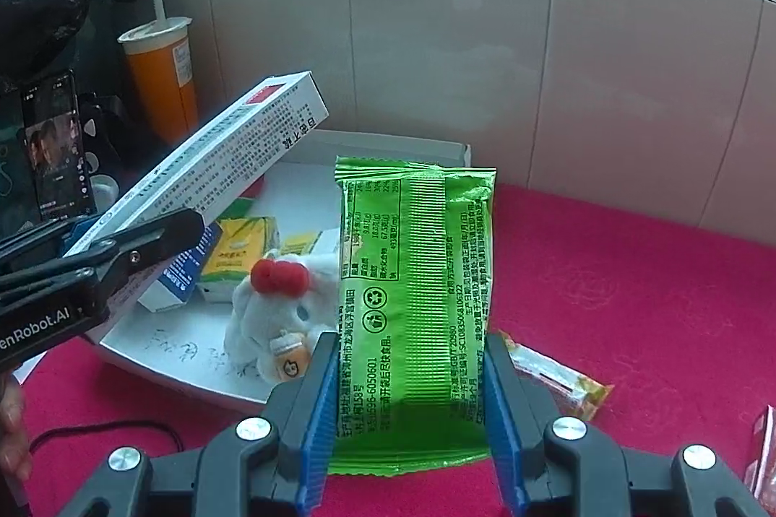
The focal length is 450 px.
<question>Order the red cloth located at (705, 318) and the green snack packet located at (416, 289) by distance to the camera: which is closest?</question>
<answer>green snack packet</answer>
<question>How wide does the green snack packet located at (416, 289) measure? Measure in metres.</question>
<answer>0.040</answer>
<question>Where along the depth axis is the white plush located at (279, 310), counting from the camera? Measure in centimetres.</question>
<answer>23.9</answer>
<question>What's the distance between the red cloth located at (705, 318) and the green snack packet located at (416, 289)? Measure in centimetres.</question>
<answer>31.6</answer>
